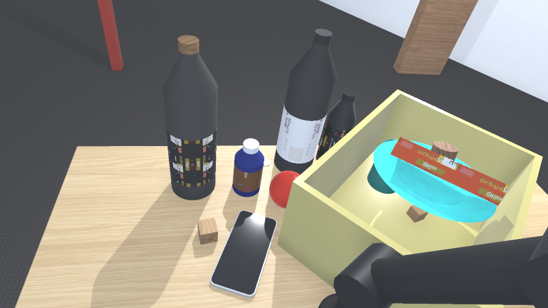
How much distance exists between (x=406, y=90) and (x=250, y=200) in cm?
223.2

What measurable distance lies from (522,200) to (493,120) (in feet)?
7.329

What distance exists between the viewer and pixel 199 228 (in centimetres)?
58.9

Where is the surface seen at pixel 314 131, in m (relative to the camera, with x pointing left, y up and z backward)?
(-0.081, 0.046, -0.676)

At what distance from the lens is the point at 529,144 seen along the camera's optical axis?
2257mm

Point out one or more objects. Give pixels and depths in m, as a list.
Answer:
- phone [244, 254]: 0.589 m
- bottle [338, 121]: 0.706 m

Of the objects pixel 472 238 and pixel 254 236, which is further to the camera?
pixel 472 238

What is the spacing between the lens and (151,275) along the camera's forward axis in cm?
54.9

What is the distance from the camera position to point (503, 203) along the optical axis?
0.655 metres

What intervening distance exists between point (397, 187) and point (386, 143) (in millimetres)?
134

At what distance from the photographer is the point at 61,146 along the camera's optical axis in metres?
1.684

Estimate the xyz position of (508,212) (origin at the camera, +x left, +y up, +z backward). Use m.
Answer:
(-0.398, -0.100, -0.577)

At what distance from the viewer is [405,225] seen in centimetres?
69.1

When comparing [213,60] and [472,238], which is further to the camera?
[213,60]

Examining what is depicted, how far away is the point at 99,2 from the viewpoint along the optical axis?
6.382 ft

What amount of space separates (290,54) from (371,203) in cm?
223.1

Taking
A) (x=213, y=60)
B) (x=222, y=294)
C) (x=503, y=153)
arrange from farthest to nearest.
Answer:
(x=213, y=60)
(x=503, y=153)
(x=222, y=294)

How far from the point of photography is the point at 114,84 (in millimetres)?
2127
